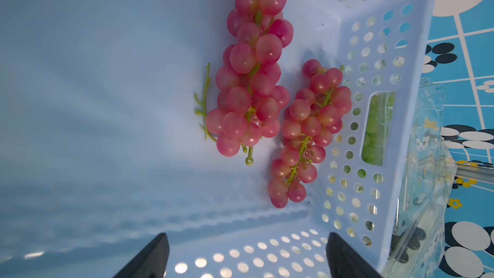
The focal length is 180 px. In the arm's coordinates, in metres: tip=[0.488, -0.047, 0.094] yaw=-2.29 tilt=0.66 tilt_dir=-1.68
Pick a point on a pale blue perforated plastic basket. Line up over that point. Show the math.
Pale blue perforated plastic basket: pixel (97, 167)
Where the gripper would land: (196, 192)
Error right in the image: about -0.066 m
Error up in the image: about 0.030 m
Image right, in the arm's axes = (cos(yaw), sin(yaw)) = (cos(-2.29), sin(-2.29)) = (-0.659, -0.752)
Image up, in the arm's axes = (-sin(yaw), cos(yaw)) = (0.752, -0.659)
Move = error right * image right + error up * image up = -0.066 * (-0.659, -0.752) + 0.030 * (0.752, -0.659) = (0.066, 0.030) m
New position = tip + move = (0.488, -0.047) + (0.066, 0.030) = (0.554, -0.017) m
Distance to move = sqrt(0.066^2 + 0.030^2) = 0.072 m
Lined up already (within 0.02 m)? 0.072 >= 0.02, so no
